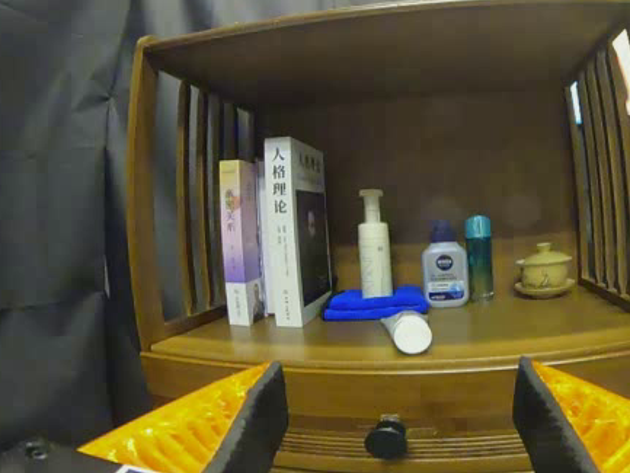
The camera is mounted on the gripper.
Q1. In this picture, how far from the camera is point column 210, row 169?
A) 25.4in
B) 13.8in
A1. A

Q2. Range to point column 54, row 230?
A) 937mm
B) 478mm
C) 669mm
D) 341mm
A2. A

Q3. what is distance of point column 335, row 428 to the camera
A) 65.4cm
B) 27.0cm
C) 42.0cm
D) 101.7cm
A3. C

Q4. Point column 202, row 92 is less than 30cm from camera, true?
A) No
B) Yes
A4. A

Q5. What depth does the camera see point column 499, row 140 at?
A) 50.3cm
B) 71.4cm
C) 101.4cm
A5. B

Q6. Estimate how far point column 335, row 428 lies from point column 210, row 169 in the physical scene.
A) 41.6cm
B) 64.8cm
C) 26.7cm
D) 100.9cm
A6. A

